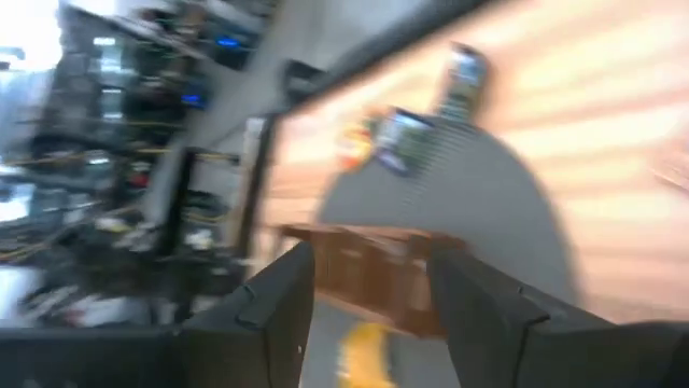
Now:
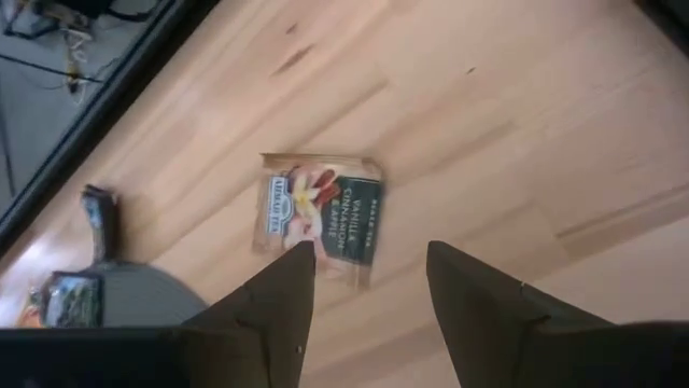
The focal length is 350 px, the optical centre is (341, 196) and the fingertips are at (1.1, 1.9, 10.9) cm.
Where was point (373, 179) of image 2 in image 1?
out of view
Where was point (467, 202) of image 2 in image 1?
out of view
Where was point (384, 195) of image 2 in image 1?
out of view
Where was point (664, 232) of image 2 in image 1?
out of view
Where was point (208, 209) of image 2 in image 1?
[595, 106]
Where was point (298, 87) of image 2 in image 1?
out of view
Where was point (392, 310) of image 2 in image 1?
out of view
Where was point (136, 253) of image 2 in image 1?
[482, 120]
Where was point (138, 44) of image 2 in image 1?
out of view
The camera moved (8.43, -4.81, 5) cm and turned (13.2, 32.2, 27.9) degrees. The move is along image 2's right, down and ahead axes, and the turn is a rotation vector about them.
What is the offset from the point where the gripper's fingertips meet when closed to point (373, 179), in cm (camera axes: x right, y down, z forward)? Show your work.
Match in image 1: out of view, so can't triangulate
Estimated depth ≈ 17.8 cm
Right of the camera = (x − centre x) × depth ÷ focal length = (373 − 341) × 17.8 ÷ 350 = 1.6 cm
Down from the camera = (y − centre y) × depth ÷ focal length = (179 − 196) × 17.8 ÷ 350 = -0.9 cm
Offset = (right, down, depth) − fingertips = (1.6, -0.9, 17.8) − (1.1, 1.9, 10.9) = (0.5, -2.8, 6.9) cm
Is that point where the fingertips would close? no
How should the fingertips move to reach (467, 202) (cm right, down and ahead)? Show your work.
Match in image 1: out of view, so can't triangulate
Estimated depth ≈ 15.5 cm
Right of the camera = (x − centre x) × depth ÷ focal length = (467 − 341) × 15.5 ÷ 350 = 5.6 cm
Down from the camera = (y − centre y) × depth ÷ focal length = (202 − 196) × 15.5 ÷ 350 = 0.3 cm
Offset = (right, down, depth) − fingertips = (5.6, 0.3, 15.5) − (1.1, 1.9, 10.9) = (4.5, -1.6, 4.6) cm
Is that point where the fingertips would close? no
